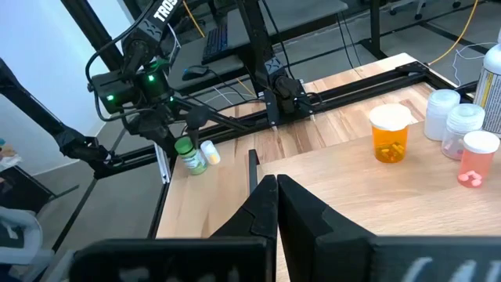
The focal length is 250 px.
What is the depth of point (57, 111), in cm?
260.6
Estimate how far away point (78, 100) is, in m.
2.783
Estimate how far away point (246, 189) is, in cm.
56.7
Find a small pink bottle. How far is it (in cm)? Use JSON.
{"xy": [481, 141], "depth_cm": 24.2}
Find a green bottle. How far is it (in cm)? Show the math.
Pixel: (196, 163)
Edge pixels: (179, 140), (202, 172)
Size in pixels = sqrt((202 - 179)^2 + (172 - 140)^2) = 39 px
Physical size: about 10.2 cm
Distance = focal length * physical size / size in pixels = 250 * 10.2 / 39 = 65.4 cm
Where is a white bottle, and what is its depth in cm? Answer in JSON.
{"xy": [488, 95], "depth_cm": 28.6}
